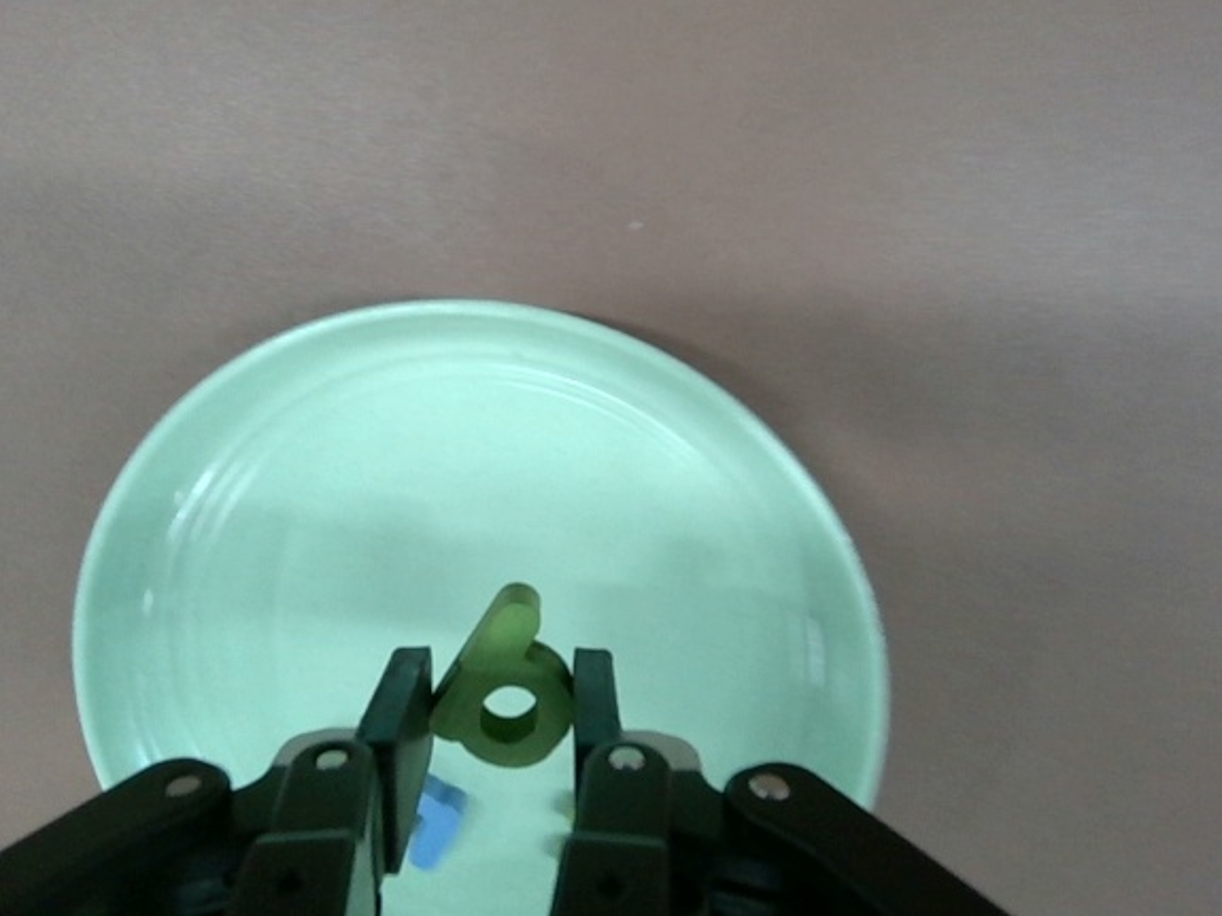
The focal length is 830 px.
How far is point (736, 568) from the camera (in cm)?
20.7
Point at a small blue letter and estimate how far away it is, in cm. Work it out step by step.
Location: (434, 821)
Edges: (429, 869), (449, 782)
Size in pixels = sqrt((449 - 429)^2 + (869 - 782)^2) = 89 px
Physical size: about 2.5 cm
Distance = focal length * physical size / size in pixels = 830 * 2.5 / 89 = 23.3 cm
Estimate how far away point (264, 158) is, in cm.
20.6
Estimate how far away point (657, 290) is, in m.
0.20
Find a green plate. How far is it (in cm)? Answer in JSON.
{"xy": [290, 470], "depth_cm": 21.3}
